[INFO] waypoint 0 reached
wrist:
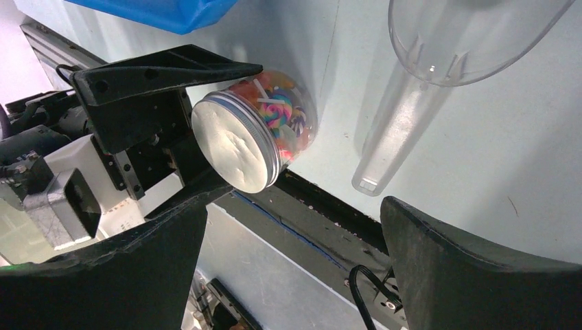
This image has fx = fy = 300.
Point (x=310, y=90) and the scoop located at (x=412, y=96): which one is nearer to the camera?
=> The scoop located at (x=412, y=96) sits closer.
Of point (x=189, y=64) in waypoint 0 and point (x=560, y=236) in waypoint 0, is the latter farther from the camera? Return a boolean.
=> false
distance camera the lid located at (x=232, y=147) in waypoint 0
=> Roughly 22.1 cm from the viewpoint.
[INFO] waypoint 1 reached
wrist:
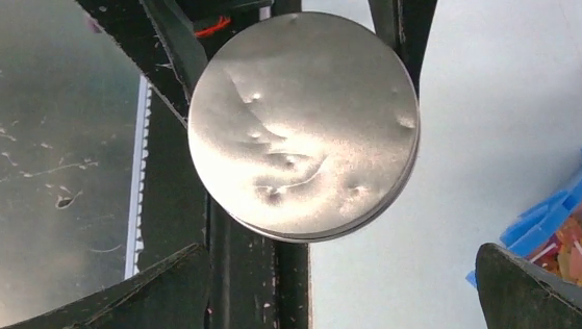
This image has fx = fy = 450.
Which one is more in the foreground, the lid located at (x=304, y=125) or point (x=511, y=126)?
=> The nearer one is the lid located at (x=304, y=125).
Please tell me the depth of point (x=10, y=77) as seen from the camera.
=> About 47.9 cm from the camera.
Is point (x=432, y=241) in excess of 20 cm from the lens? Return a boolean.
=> true
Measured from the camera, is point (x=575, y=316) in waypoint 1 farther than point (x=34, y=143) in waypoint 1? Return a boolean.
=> false
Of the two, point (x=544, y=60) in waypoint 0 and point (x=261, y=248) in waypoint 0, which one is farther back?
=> Probably point (x=261, y=248) in waypoint 0.
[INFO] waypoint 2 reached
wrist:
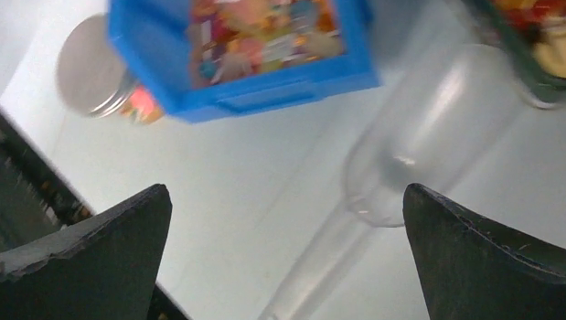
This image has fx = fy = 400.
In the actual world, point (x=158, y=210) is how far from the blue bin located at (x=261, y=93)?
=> Roughly 14.6 cm in a straight line.
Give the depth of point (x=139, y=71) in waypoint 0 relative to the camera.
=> The depth is 20.5 cm.
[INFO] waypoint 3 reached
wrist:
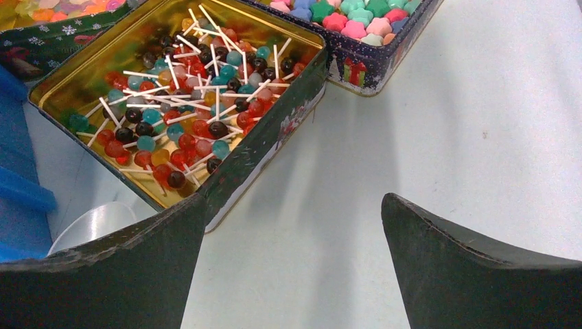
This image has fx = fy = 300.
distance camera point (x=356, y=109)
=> Close to 26.1 cm.
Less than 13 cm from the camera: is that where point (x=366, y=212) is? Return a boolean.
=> false
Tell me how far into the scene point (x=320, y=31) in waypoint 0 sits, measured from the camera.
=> Depth: 19.9 cm.
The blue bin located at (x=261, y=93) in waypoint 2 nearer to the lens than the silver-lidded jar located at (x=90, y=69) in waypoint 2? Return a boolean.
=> true
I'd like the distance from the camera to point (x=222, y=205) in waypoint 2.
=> About 32.3 cm from the camera.
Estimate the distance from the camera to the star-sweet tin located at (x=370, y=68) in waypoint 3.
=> Maybe 23.7 cm.
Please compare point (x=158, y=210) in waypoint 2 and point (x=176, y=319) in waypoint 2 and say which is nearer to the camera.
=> I'd say point (x=158, y=210) in waypoint 2.
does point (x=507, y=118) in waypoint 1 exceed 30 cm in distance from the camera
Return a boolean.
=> true
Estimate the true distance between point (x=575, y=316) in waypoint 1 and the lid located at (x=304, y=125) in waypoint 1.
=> The distance is about 10.2 cm.
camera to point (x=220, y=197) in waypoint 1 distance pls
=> Around 15.4 cm.
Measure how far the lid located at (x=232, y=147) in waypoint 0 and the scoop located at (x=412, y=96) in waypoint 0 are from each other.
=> Close to 12.9 cm.
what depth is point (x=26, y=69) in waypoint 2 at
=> It's about 45.2 cm away.
